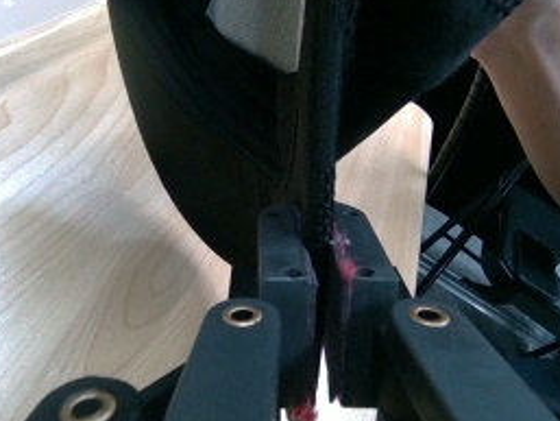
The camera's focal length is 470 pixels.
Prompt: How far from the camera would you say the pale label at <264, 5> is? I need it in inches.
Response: About 3.8 in.

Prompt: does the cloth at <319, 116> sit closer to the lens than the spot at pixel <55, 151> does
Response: yep

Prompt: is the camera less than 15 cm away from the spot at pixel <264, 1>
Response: yep

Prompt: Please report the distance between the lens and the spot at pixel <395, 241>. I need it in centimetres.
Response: 34.2 cm from the camera.

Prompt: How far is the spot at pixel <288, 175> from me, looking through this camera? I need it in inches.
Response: About 4.4 in.

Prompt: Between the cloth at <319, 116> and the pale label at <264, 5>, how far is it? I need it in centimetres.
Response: It comes to 3.0 cm.

